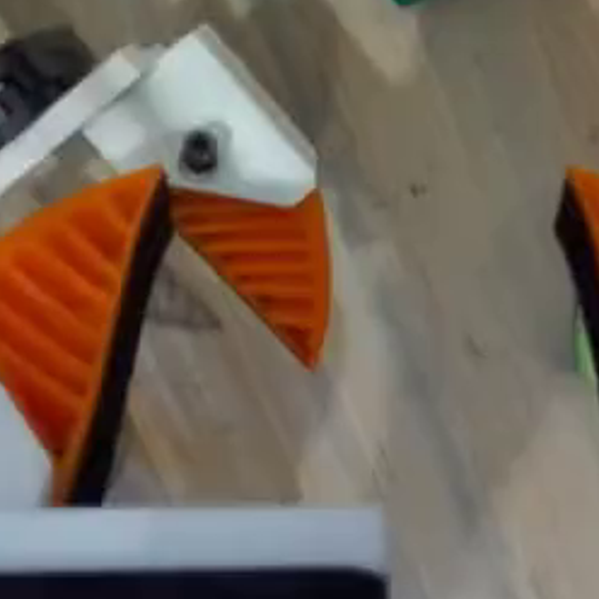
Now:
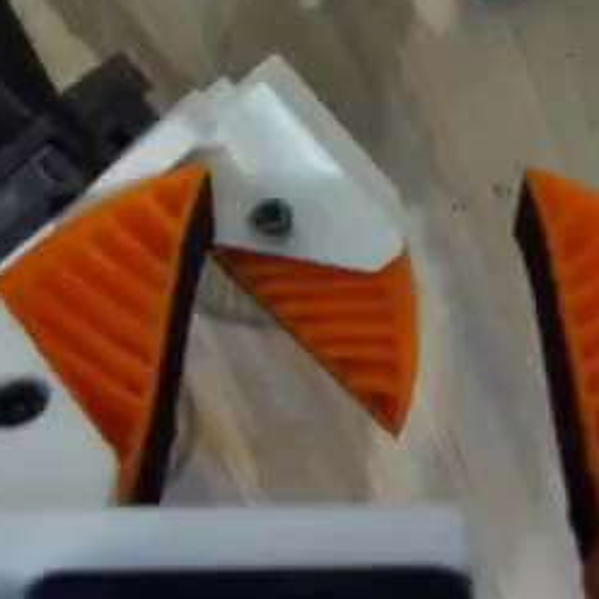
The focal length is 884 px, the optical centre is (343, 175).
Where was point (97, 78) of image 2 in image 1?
[46, 33]
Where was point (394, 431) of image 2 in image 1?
[309, 364]
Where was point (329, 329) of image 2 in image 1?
[251, 267]
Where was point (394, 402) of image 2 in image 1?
[309, 336]
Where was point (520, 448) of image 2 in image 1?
[440, 440]
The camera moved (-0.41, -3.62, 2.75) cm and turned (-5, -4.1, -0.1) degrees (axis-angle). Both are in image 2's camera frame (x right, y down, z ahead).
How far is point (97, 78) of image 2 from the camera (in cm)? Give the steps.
Match in image 1: (46, 33)
Lens distortion: small
Without the rotation = (46, 33) rotated by (5, 4.1, 0.1) degrees = (111, -44)
Shift in y = -44 - 78 = -122 px
Pixels from centre = -44 - 175 = -219 px
Depth = (focal length · move down - pixels from centre · move ahead) / shift = (884 · (-3.62) - (-219) · 2.75) / (-122) = (-3200.08 - (-602.25)) / (-122) = -2597.83 / (-122) = 21.3 cm
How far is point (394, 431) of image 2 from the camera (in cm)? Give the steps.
Match in image 1: (309, 364)
Lens distortion: small
Without the rotation = (309, 364) rotated by (5, 4.1, 0.1) degrees = (372, 285)
Shift in y = 285 - 431 = -146 px
Pixels from centre = 285 - 175 = 110 px
Depth = (focal length · move down - pixels from centre · move ahead) / shift = (884 · (-3.62) - 110 · 2.75) / (-146) = (-3200.08 - 302.5) / (-146) = -3502.58 / (-146) = 24.0 cm
